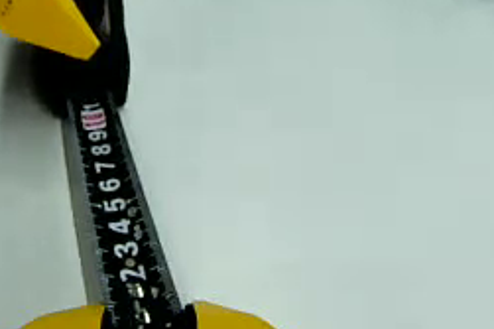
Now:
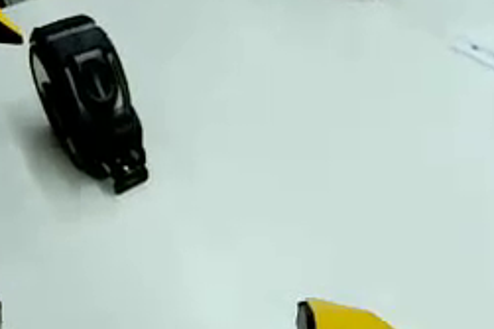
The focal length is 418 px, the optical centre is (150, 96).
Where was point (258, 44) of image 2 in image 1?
[329, 11]
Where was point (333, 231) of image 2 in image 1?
[328, 276]
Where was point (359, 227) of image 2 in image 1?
[366, 282]
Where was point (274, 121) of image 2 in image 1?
[312, 102]
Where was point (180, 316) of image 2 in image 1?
hidden
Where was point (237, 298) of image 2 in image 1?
out of view
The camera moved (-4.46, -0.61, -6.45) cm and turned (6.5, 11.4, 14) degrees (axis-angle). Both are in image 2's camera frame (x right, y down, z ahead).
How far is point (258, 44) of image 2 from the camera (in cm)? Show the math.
In image 1: (329, 11)
Lens distortion: too large to triangulate
Depth ≈ 40.8 cm
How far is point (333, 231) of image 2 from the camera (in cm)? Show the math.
In image 1: (328, 276)
Lens distortion: too large to triangulate
Depth ≈ 20.5 cm
